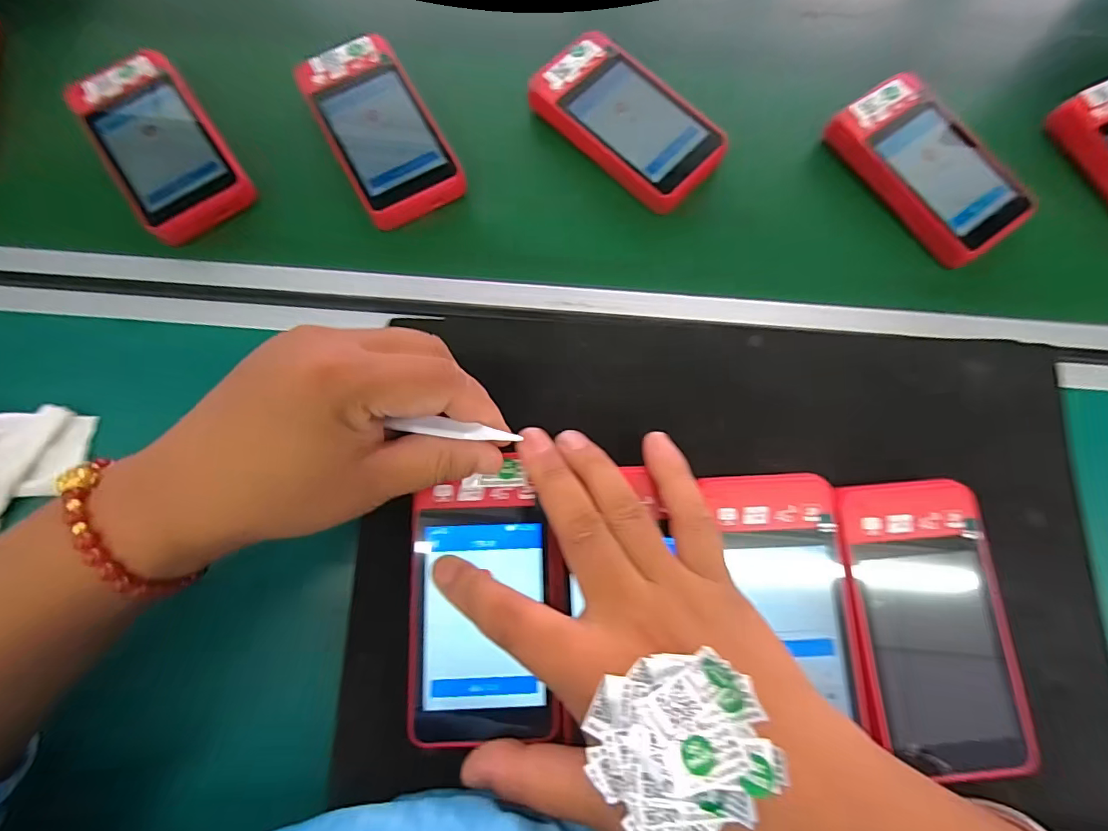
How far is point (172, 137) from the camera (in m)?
0.29
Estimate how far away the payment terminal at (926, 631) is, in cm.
21.7
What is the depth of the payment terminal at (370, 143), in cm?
30.2
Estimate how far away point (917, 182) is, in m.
0.29
